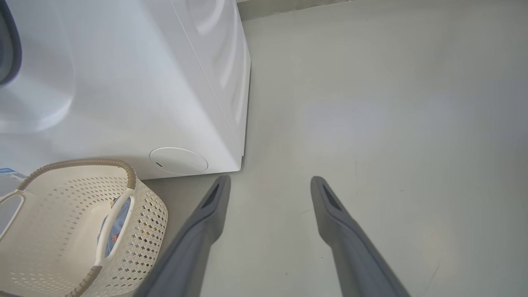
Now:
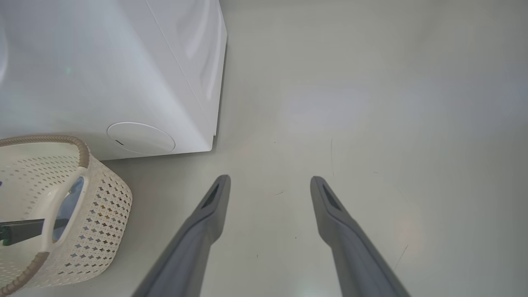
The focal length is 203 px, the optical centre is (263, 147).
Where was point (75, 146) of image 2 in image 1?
[122, 169]
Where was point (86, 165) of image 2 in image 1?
[133, 186]
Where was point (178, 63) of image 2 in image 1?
[214, 94]
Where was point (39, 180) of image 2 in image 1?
[85, 198]
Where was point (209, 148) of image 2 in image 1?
[238, 168]
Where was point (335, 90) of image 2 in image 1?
[358, 109]
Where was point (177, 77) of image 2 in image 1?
[213, 107]
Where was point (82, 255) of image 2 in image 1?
[126, 269]
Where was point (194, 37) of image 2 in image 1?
[226, 69]
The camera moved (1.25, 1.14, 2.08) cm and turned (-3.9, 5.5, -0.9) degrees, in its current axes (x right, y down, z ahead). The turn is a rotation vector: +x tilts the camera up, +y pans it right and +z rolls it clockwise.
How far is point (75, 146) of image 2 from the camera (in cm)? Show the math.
Same point in image 1: (122, 169)
Lens distortion: too large to triangulate
Estimated depth ≈ 29.8 cm
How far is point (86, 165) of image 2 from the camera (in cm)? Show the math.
Same point in image 1: (133, 186)
Lens distortion: too large to triangulate
Estimated depth ≈ 26.8 cm
